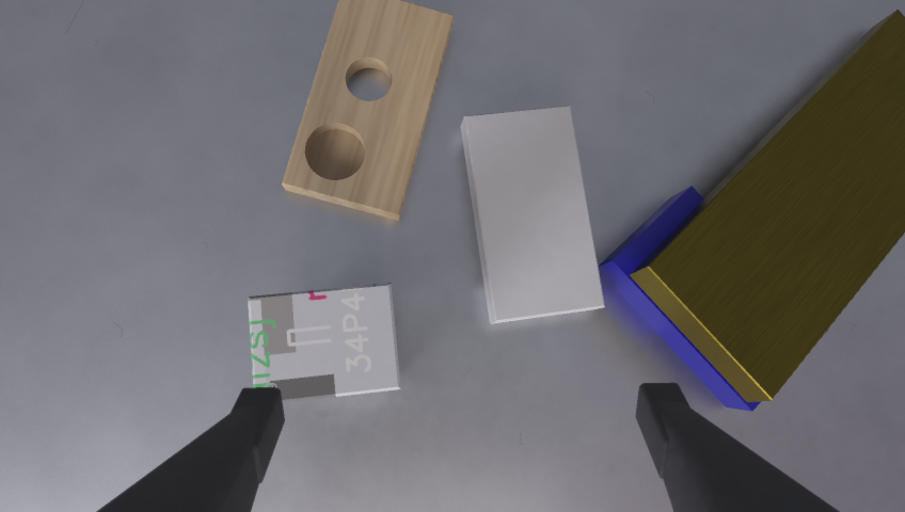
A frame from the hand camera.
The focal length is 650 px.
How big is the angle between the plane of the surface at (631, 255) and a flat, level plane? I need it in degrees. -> 0
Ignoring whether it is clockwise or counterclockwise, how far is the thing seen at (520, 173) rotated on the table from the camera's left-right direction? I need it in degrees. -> 82
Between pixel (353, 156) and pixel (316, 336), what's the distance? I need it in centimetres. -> 14
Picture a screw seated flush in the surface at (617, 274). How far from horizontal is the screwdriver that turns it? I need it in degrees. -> 1
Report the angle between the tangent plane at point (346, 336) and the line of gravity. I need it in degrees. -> 90
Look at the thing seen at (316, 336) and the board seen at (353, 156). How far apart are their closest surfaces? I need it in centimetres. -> 4
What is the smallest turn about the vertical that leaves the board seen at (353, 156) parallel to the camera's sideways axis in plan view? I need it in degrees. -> 76
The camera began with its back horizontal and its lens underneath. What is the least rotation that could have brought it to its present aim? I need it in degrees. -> 10
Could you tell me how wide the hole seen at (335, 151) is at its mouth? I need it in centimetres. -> 3
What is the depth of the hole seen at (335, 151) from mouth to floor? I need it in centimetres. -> 1
